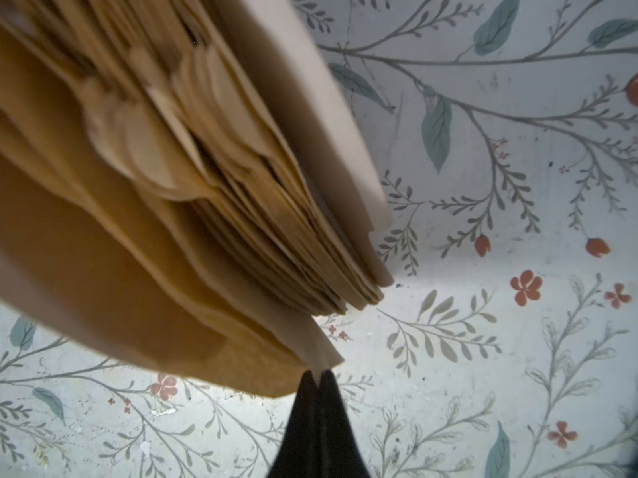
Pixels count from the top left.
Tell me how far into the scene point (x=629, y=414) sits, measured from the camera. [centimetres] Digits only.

14.5

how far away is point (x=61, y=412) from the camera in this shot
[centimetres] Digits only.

16.7

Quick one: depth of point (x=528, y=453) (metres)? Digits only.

0.150

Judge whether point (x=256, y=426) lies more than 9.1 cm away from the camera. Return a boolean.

True

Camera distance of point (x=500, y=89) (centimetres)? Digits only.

13.4

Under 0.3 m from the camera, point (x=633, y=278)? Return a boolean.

True

